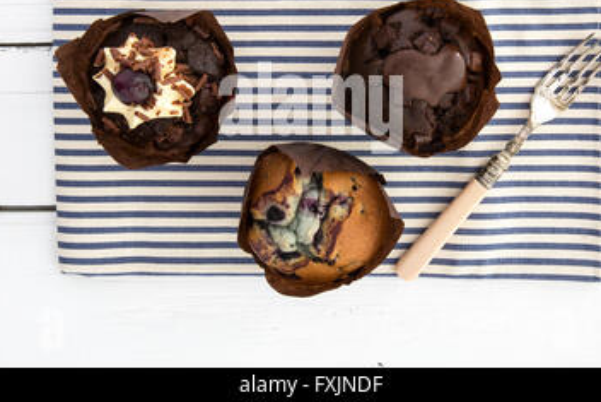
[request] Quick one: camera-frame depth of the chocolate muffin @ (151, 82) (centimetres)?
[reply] 36.6 centimetres
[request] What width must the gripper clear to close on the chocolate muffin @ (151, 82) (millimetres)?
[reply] 84 millimetres
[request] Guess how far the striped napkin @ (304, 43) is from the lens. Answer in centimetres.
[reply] 42.6 centimetres
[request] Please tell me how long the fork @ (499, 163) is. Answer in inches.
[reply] 6.6 inches
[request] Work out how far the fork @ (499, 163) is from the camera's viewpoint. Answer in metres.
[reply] 0.420 metres
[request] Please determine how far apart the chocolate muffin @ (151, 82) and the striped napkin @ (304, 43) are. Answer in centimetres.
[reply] 9.8 centimetres
